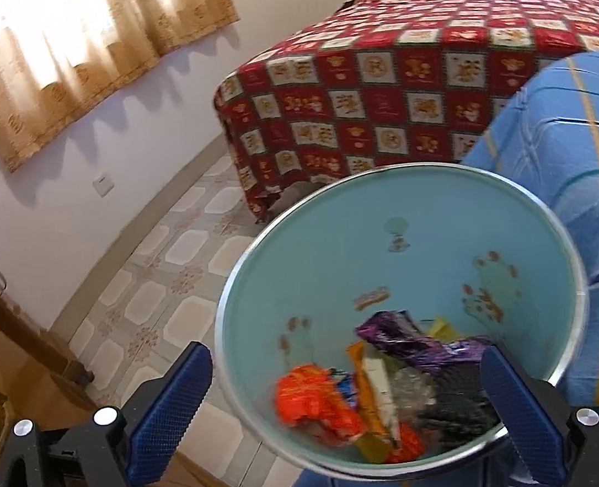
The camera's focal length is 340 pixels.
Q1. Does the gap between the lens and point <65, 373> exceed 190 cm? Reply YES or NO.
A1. NO.

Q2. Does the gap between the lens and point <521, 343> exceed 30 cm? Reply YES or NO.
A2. NO.

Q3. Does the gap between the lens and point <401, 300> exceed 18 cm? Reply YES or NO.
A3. YES.

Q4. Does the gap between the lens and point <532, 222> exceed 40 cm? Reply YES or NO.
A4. NO.

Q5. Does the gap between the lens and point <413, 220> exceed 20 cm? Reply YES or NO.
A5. YES.

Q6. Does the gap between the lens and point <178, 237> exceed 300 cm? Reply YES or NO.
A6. NO.

